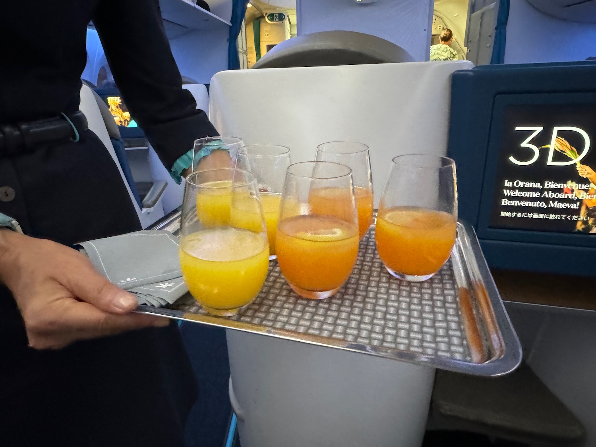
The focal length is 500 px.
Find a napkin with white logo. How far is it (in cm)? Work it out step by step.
Pixel: (141, 264)
Endpoints: (84, 242), (188, 289)
Size in the image = √((188 - 84)² + (289 - 242)²) = 114 px
Physical size ≈ 10.3 cm
Depth = focal length · physical size / size in the image = 500 · 10.3 / 114 = 45.2 cm
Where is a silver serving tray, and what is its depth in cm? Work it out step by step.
Pixel: (384, 313)
Endpoints: (140, 307), (509, 322)
Size in the image = √((509 - 140)² + (322 - 307)²) = 369 px
Physical size ≈ 29.8 cm
Depth = focal length · physical size / size in the image = 500 · 29.8 / 369 = 40.4 cm
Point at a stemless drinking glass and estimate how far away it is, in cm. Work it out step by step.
Pixel: (223, 240)
Endpoints: (220, 170), (226, 315)
Size in the image = √((226 - 220)² + (315 - 170)²) = 145 px
Physical size ≈ 12.5 cm
Depth = focal length · physical size / size in the image = 500 · 12.5 / 145 = 43.1 cm
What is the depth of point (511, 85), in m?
0.539
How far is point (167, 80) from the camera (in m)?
0.602
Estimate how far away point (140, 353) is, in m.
0.601
